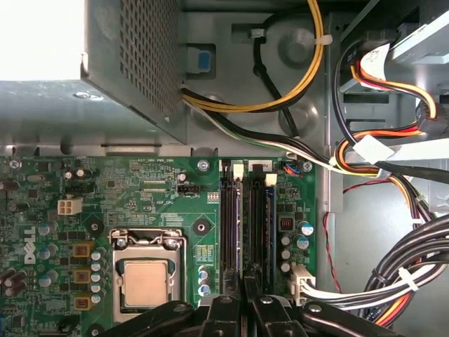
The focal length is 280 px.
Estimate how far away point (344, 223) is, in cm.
20.9
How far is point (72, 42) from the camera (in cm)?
5.3
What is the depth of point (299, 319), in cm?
9.5
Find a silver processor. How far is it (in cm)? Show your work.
Pixel: (146, 280)
Edges: (145, 260), (145, 307)
Apparent span = 307 − 260 = 47 px
Real span ≈ 3.3 cm
Distance from the camera = focal length × real span / apparent span = 280 × 3.3 / 47 = 19.7 cm
